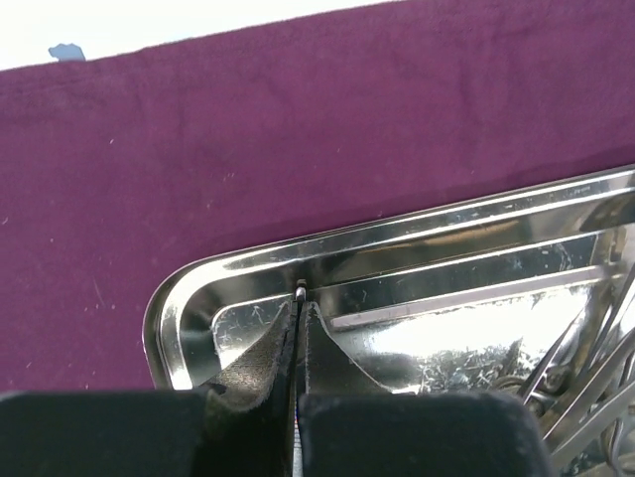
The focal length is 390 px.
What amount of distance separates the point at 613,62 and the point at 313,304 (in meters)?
0.13

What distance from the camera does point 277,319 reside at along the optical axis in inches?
4.77

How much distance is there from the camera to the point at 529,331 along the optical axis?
0.14 metres

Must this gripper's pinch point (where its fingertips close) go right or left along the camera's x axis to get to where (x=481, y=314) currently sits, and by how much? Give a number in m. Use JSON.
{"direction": "right", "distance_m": 0.067}

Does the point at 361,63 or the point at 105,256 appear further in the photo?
the point at 105,256

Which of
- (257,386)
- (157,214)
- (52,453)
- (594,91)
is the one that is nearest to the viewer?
(52,453)

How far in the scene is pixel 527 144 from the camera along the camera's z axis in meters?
0.13

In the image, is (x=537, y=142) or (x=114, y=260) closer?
(x=537, y=142)

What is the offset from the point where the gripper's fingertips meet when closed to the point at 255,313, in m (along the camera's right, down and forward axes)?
(-0.018, 0.003, 0.001)

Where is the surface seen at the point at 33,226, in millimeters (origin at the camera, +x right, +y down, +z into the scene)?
(-121, -6, 158)

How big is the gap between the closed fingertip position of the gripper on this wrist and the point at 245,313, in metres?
0.02

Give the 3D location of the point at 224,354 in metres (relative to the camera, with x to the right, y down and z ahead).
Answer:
(-0.039, 0.044, 0.153)

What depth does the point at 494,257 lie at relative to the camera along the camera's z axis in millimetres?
139

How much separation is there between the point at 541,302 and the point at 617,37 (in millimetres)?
92

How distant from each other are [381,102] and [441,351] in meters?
0.09

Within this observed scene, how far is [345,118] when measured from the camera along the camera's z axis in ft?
0.45

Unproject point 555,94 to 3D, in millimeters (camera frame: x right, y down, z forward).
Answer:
(78, -50, 130)

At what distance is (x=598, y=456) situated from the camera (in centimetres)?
14.9

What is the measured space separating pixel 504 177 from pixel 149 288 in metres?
0.14

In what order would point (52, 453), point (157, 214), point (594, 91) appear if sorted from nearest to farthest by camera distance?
point (52, 453)
point (594, 91)
point (157, 214)

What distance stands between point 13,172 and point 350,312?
5.81 inches

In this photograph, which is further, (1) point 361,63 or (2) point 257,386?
(1) point 361,63

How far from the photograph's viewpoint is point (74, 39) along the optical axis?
5.78 inches

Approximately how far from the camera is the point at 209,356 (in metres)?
0.15

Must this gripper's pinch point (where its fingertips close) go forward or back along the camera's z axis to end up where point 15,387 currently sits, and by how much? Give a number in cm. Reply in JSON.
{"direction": "forward", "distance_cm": 2.4}

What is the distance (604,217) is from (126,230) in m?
0.18

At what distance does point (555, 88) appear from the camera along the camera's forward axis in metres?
0.13
